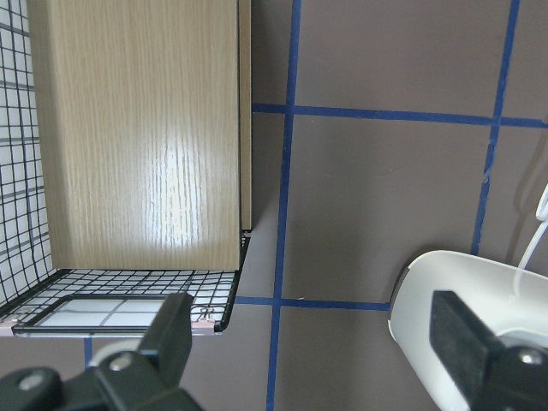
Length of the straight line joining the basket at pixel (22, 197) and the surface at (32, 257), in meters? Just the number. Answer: 0.055
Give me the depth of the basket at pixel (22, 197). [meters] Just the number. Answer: 0.356
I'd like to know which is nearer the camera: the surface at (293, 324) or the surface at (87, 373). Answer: surface at (87, 373)
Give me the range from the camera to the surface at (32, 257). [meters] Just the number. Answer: 0.362
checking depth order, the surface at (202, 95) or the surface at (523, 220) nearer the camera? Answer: surface at (202, 95)
